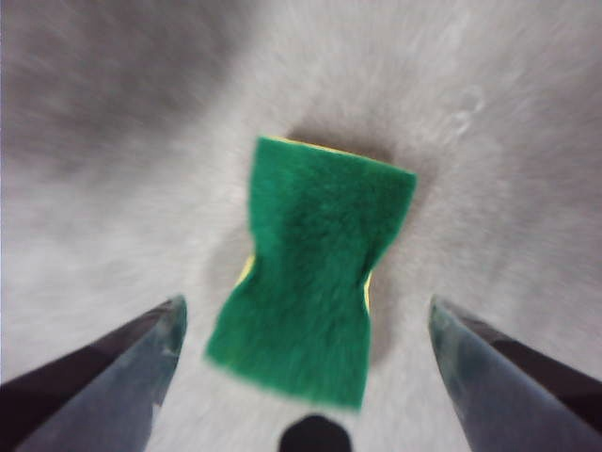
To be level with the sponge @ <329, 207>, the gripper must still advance 0.044 meters.
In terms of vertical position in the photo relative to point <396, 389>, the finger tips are further up.
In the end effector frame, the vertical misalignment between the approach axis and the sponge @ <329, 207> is 0.018 meters up.
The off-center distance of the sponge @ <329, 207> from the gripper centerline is 0.009 meters to the right.
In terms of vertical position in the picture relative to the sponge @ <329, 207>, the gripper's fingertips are further down.
